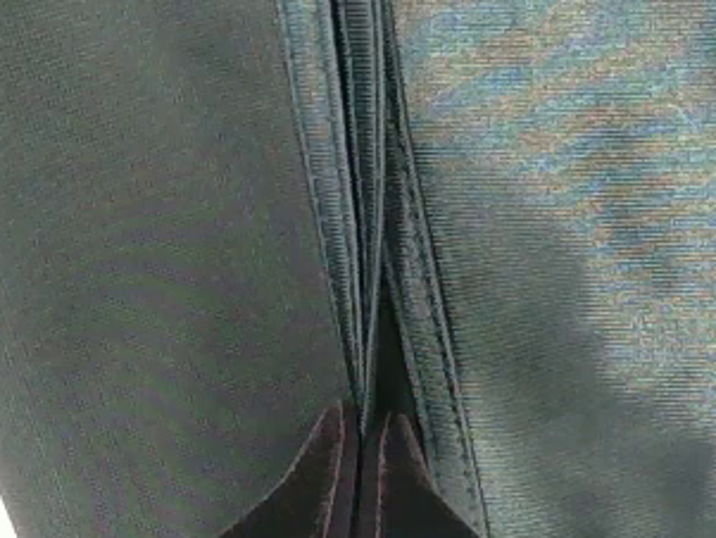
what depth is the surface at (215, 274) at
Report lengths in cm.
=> Approximately 14 cm.
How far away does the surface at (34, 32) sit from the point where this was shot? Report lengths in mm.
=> Somewhere near 136 mm.
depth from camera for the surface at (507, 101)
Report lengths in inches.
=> Approximately 5 in.
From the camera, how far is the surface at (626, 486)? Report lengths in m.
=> About 0.14 m.
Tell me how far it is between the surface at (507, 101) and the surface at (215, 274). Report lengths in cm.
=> They're about 5 cm apart.
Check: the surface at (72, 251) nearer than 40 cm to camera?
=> Yes
